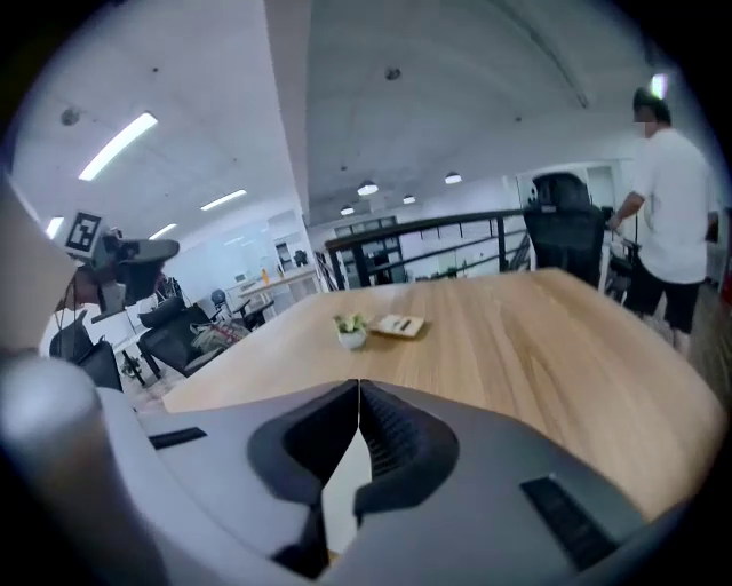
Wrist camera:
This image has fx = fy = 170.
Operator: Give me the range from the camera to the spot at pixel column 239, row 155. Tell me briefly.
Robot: The camera is 251 cm from the spot at pixel column 239, row 155.
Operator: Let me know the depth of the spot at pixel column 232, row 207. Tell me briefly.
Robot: Approximately 355 cm.
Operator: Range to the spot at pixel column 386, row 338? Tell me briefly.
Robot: I'd say 40 cm.
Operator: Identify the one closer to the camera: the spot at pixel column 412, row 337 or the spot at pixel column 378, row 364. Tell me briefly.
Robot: The spot at pixel column 378, row 364 is the nearer one.
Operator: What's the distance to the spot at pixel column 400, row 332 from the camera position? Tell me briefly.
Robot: 38 cm or so.
